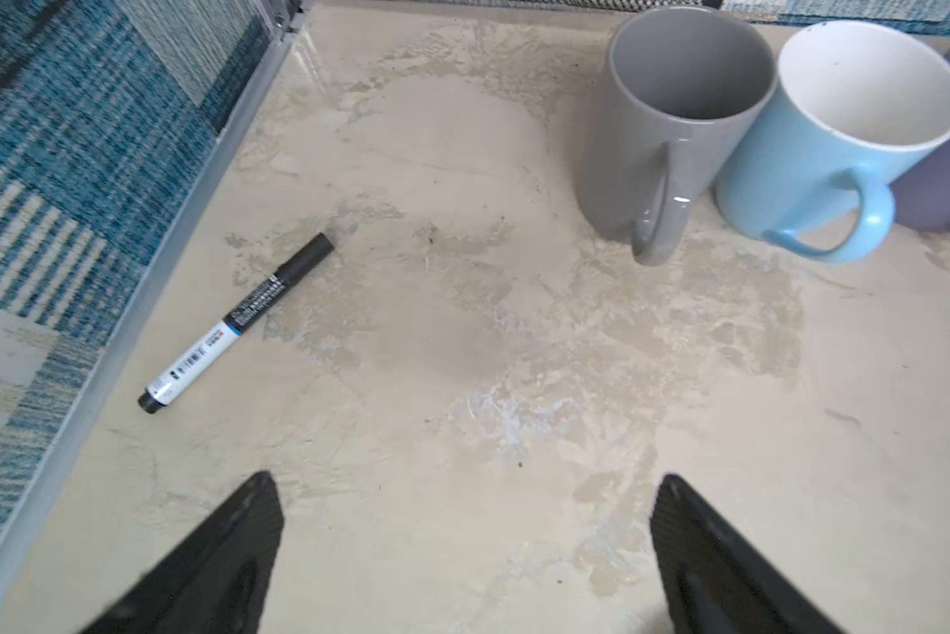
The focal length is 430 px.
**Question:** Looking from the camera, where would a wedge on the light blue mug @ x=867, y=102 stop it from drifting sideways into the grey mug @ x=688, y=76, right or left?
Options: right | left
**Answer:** left

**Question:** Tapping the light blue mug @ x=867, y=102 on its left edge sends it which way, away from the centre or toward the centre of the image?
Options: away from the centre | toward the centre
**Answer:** away from the centre

